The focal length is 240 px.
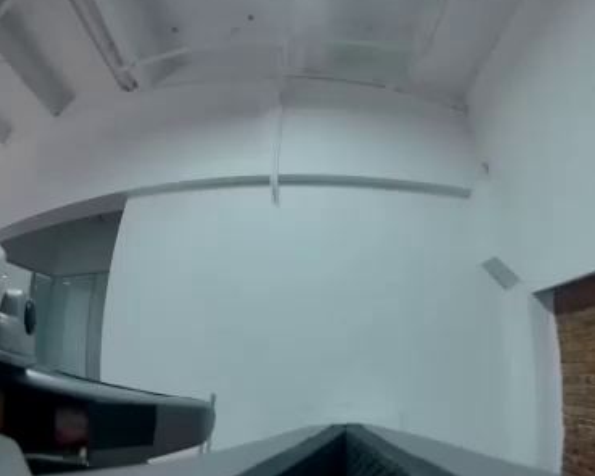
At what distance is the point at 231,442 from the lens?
89.0cm

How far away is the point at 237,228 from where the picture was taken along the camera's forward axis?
136.9cm

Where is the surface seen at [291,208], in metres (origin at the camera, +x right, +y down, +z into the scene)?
(-0.037, -0.161, 1.391)

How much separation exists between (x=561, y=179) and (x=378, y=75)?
56.65 inches

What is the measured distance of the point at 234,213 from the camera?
4.634 feet

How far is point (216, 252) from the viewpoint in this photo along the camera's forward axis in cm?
131.9

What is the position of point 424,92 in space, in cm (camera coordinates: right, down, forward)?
(93.5, -120.7, 172.0)

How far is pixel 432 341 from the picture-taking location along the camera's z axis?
99.7cm

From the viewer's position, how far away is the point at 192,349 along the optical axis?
43.64 inches

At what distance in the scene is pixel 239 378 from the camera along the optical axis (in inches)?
40.33

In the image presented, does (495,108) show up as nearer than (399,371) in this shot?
No

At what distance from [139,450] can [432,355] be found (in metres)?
1.24

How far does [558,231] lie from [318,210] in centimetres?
124.3

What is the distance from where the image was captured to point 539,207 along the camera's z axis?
0.91 metres

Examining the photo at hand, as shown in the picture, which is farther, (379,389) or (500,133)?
(500,133)

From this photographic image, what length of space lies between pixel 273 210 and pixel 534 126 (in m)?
1.52

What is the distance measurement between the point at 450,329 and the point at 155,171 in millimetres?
1973

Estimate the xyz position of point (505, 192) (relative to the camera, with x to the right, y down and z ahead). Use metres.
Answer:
(1.210, -0.344, 1.168)

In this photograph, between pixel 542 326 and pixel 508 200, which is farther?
pixel 508 200

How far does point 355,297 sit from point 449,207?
32.62 inches

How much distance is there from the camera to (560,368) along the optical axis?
2.245ft
